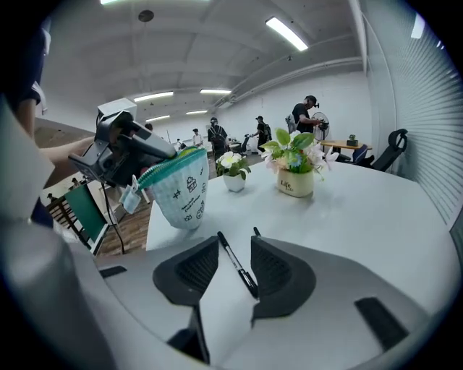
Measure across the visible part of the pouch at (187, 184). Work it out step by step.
Actual size ≈ 12.4 cm
Edge pixels: (159, 209), (208, 167)
Size in the image = √((208 − 159)² + (209 − 167)²) = 65 px
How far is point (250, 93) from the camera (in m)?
3.840
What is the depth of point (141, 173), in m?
0.165
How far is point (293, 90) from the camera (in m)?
2.646
